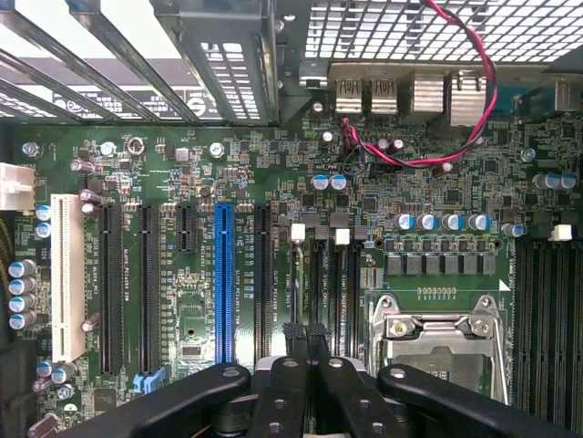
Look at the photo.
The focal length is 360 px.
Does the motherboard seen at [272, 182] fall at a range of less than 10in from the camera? yes
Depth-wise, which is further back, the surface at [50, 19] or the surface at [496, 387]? surface at [496, 387]
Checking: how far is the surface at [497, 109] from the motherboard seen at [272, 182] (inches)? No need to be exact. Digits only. 5
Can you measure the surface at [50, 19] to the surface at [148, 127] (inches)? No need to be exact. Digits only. 4
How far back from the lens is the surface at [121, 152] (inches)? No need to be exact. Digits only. 8
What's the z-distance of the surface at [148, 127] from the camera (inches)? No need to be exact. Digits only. 8
